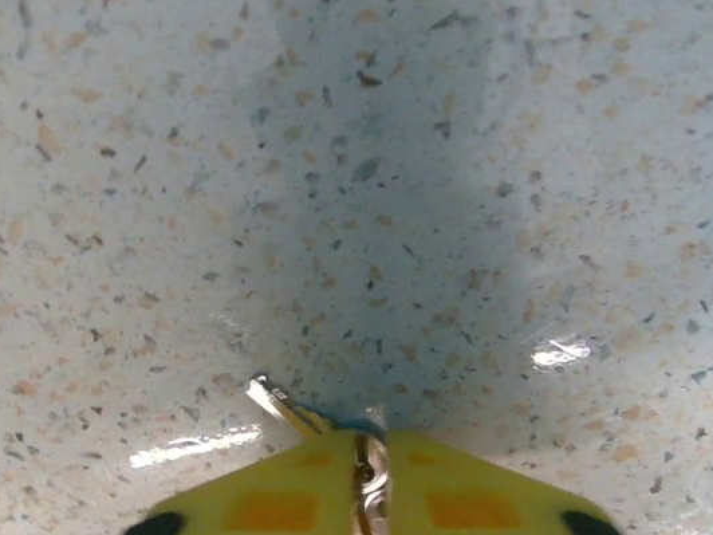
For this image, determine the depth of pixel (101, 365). Approx. 0.092 metres.
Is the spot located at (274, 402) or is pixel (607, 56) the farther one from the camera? The spot located at (274, 402).
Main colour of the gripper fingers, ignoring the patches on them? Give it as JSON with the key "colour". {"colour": "yellow"}
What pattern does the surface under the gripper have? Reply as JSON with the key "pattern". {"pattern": "speckled"}
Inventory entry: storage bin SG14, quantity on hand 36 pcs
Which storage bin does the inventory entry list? The entry lists storage bin SG14.
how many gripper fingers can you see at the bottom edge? Two fingers
